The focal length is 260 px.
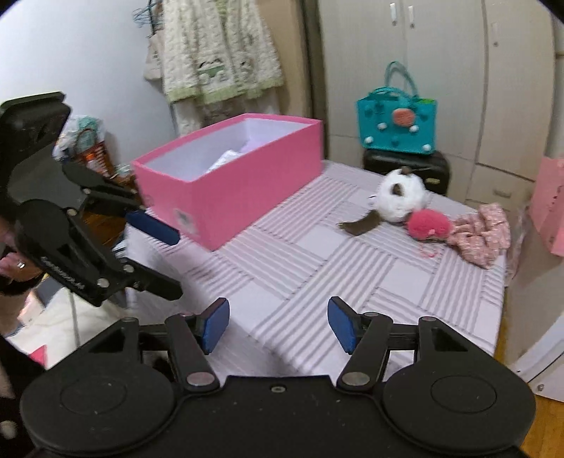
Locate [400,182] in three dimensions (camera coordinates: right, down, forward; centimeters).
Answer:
(17.1, -8.6, 32.9)

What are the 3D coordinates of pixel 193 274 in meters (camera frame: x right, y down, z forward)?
(-0.108, 0.039, 0.325)

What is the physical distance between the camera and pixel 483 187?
90.2 cm

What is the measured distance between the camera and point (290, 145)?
1.301ft

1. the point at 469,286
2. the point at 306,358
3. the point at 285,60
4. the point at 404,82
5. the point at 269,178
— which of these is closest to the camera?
the point at 306,358

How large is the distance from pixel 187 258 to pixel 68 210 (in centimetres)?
21.0

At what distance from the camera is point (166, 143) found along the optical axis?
1503mm

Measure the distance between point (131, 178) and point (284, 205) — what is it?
0.952m

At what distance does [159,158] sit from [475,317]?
542 millimetres

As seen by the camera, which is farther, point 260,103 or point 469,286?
point 260,103

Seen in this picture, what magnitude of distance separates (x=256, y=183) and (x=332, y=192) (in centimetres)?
14.9

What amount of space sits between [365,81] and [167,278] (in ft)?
3.615

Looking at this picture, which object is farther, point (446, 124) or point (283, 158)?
point (446, 124)

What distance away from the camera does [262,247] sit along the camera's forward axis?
0.355 metres

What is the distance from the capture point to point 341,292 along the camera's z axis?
283mm

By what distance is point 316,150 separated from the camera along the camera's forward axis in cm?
45.9

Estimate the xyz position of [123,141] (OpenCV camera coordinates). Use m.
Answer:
(-0.900, -0.604, 1.266)

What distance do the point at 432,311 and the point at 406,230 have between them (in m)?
0.144

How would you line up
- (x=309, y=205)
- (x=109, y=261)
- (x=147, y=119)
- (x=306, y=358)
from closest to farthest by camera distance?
(x=109, y=261), (x=306, y=358), (x=309, y=205), (x=147, y=119)

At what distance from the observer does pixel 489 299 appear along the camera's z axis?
239mm

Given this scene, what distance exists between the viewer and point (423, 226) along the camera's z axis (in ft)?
1.036

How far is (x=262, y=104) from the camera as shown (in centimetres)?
121.4
